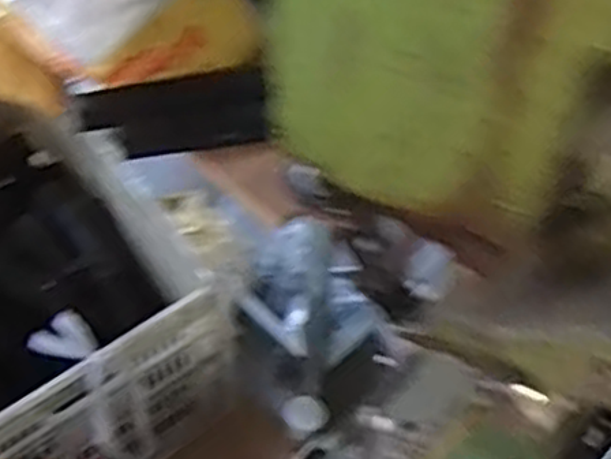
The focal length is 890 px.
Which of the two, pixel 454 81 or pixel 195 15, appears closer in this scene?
pixel 454 81

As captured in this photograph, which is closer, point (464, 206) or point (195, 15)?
point (464, 206)

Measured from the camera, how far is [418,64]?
0.831 feet

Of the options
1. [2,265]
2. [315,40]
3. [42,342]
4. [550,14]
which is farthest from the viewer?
[2,265]

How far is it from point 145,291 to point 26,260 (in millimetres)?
250

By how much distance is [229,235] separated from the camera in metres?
1.646

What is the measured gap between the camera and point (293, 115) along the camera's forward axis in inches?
12.39

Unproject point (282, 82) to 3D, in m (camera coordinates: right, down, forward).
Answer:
(-0.008, -0.050, 0.305)

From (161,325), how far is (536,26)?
104.0cm

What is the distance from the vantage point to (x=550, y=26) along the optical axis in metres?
0.215

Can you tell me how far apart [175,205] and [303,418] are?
49.9 cm

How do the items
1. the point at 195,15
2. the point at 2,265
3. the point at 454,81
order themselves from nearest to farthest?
the point at 454,81 → the point at 195,15 → the point at 2,265

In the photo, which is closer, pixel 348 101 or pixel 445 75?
pixel 445 75

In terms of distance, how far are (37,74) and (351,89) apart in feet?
3.785

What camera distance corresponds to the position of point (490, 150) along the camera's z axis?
0.255 m

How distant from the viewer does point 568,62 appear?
21.8 centimetres

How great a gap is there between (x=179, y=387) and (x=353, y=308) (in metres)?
0.340

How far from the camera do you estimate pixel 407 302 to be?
0.420 m

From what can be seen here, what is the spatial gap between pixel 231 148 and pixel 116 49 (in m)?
0.158

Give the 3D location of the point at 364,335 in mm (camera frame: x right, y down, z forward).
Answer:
(101, 181, 1539)

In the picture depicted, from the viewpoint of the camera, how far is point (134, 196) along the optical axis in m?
1.370

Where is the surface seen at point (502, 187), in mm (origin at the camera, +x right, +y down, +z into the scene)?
(57, -12, 263)

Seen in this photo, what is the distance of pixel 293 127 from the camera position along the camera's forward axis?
319 mm
